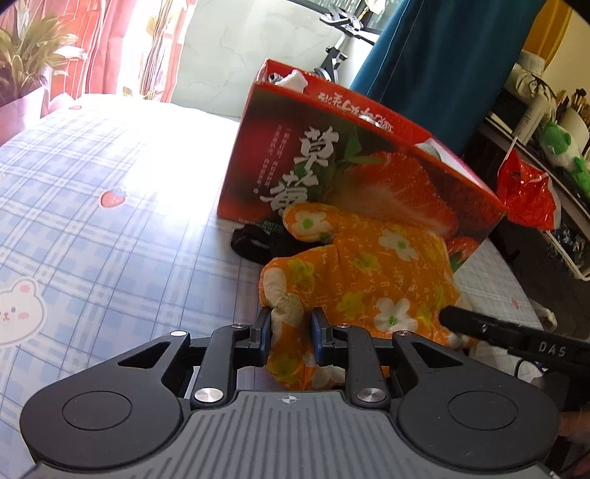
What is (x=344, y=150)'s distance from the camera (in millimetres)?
204

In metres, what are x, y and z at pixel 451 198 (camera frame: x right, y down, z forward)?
(0.158, -0.051, 0.236)

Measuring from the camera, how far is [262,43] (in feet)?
4.954

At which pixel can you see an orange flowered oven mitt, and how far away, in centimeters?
(369, 273), 17.6 centimeters

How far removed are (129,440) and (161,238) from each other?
0.188 metres

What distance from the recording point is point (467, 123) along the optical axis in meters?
0.461

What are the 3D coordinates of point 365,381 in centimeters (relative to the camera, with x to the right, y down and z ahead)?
(2.0, 3.5, 6.5)

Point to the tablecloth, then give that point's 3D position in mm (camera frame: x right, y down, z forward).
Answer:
(111,221), at (-150, -23, 195)

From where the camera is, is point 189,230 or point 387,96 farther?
point 387,96

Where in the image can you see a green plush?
(561, 147)

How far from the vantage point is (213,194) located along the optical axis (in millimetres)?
271

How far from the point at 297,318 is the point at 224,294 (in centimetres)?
7.6

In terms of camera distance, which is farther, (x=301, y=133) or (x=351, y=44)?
(x=351, y=44)

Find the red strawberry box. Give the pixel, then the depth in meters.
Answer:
(369, 177), 0.222 meters

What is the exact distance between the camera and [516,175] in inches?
14.74

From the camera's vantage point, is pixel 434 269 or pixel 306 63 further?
pixel 306 63

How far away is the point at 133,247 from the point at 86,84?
0.457m

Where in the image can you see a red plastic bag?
(527,195)

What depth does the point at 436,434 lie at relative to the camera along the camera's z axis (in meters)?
0.042

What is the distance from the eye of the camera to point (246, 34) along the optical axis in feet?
4.663

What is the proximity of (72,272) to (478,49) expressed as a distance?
702 millimetres

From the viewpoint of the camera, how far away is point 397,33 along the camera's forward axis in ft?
1.197
